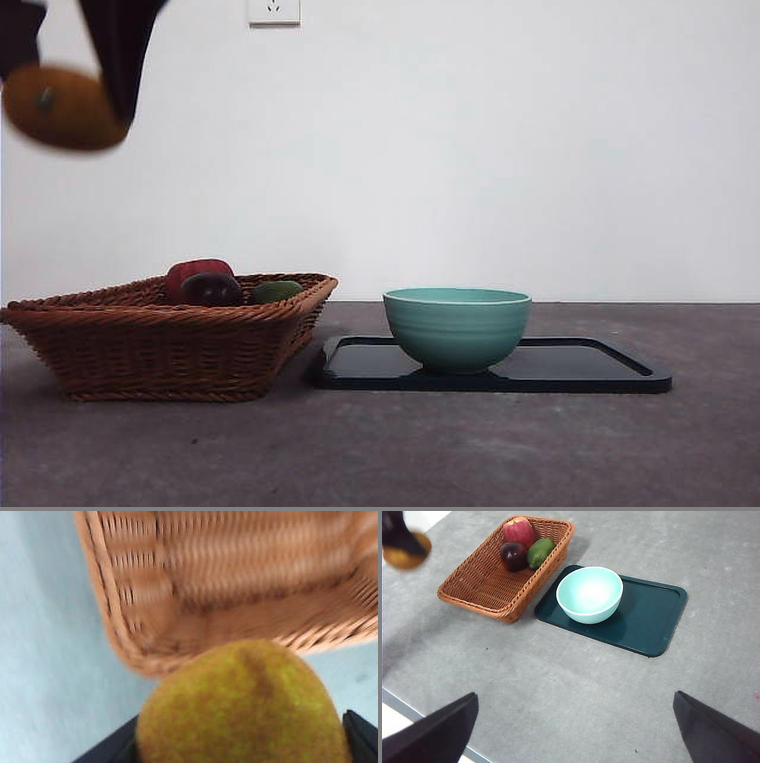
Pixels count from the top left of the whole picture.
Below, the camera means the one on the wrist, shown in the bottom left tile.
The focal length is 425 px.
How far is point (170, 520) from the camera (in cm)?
29.0
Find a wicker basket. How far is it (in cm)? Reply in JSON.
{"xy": [250, 538], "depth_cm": 29.2}
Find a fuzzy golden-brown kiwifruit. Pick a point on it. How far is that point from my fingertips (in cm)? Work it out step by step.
Where the fingertips would meet: pixel (251, 724), depth ≈ 12.3 cm
Fuzzy golden-brown kiwifruit: pixel (247, 748), depth ≈ 9.9 cm
Forward = object depth - fingertip depth = 9.9 - 12.3 = -2.4 cm
Right of the fingertips ≈ -0.1 cm
Down from the fingertips ≈ 0.0 cm
Straight-line distance = √(forward² + right² + down²) = √((-2.4)² + (-0.1)² + 0.0²) = 2.4 cm
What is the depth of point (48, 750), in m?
0.309
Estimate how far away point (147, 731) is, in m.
0.102
